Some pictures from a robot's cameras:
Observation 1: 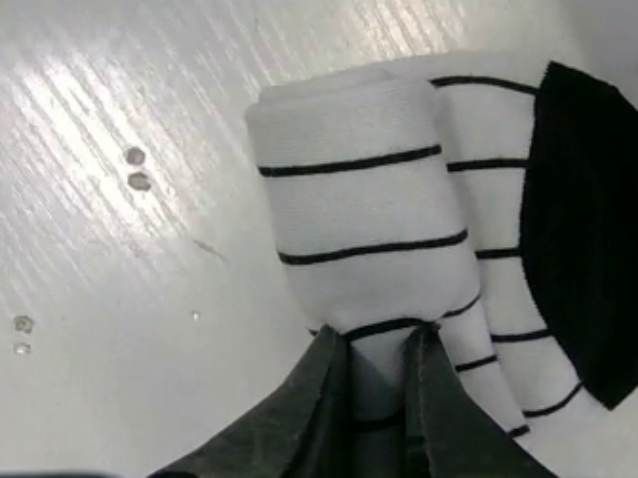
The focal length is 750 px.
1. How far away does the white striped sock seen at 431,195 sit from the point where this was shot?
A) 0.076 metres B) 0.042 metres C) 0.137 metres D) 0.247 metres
C) 0.137 metres
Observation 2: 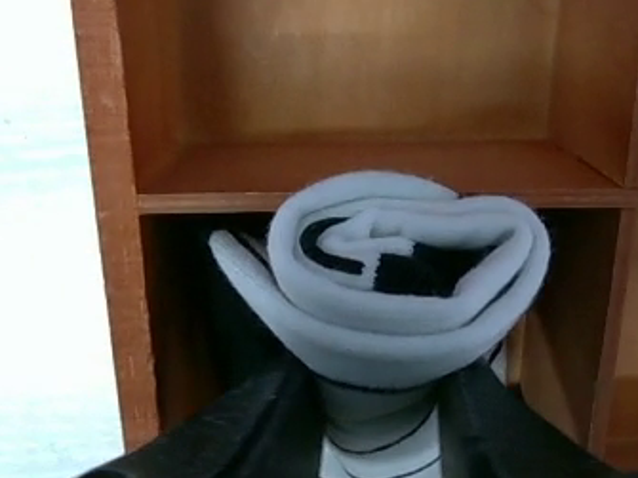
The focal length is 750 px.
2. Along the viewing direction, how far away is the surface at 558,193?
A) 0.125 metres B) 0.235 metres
A) 0.125 metres
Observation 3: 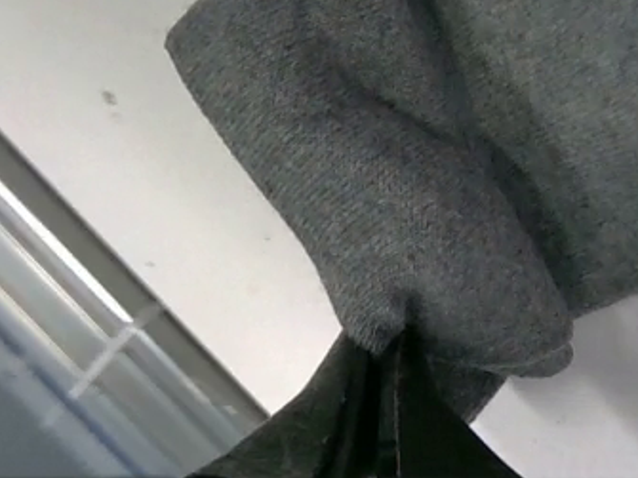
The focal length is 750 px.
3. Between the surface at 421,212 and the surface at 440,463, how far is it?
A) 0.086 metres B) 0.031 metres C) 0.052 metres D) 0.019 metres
C) 0.052 metres
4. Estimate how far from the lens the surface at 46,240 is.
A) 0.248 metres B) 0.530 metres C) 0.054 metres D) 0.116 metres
A) 0.248 metres
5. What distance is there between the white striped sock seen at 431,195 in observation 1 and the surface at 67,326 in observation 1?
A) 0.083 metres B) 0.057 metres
A) 0.083 metres
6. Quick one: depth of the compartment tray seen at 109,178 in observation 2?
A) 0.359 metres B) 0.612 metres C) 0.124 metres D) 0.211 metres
C) 0.124 metres
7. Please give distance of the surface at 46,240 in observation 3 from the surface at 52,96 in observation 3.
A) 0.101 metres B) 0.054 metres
B) 0.054 metres
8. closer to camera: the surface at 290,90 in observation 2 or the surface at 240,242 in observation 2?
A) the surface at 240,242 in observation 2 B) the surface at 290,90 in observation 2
A) the surface at 240,242 in observation 2
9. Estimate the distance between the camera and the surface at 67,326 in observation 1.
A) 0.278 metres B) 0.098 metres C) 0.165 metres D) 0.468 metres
C) 0.165 metres
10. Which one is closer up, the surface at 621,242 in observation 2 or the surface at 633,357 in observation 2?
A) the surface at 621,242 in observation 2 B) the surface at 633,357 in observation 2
A) the surface at 621,242 in observation 2
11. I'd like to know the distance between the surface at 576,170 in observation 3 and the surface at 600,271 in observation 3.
0.022 metres.
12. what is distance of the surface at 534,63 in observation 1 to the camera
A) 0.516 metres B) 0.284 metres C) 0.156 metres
C) 0.156 metres
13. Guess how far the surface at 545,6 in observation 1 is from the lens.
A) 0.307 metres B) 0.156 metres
B) 0.156 metres
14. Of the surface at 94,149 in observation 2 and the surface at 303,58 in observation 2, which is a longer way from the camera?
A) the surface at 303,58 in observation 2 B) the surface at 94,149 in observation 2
A) the surface at 303,58 in observation 2
